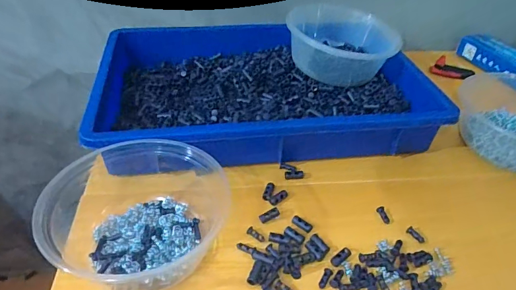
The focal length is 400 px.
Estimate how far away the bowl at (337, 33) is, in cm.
53.6
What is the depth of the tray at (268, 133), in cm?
48.8
